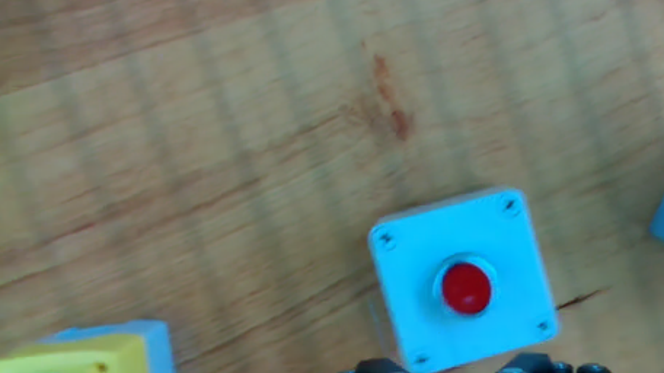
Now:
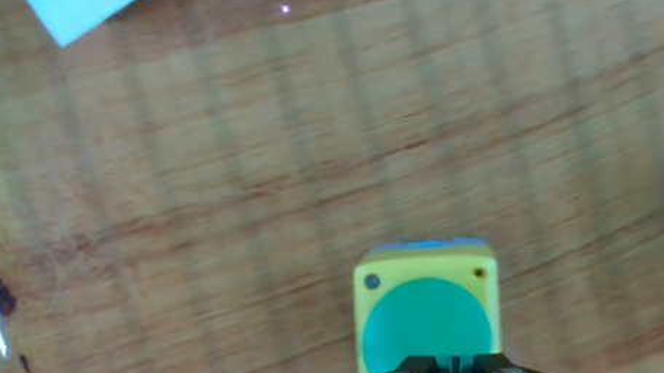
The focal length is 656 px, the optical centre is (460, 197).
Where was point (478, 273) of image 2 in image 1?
[101, 368]
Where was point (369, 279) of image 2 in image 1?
out of view
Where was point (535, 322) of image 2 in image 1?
out of view
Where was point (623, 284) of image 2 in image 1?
[313, 354]
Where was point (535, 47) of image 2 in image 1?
[199, 124]
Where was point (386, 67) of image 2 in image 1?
[45, 152]
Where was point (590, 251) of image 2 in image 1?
[276, 323]
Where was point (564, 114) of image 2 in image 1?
[236, 189]
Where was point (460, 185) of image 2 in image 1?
[134, 266]
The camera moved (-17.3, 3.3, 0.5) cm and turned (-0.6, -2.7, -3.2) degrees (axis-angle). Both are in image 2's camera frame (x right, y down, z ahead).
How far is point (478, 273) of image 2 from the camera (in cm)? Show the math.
In image 1: (101, 368)
Lens distortion: small
Corrected for the turn = (101, 368) rotated by (0.6, 2.7, 3.2) degrees = (133, 338)
Parallax in x = 133 - 478 = -345 px
Pixels from centre = 133 - 460 = -327 px
Depth = (focal length * move right - pixels from centre * move ahead) / parallax = (656 * (-17.3) - (-327) * 0.5) / (-345) = (-11348.8 - (-163.5)) / (-345) = -11185.3 / (-345) = 32.4 cm
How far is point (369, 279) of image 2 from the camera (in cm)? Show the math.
In image 1: out of view, so can't triangulate
Estimated depth ≈ 32.3 cm
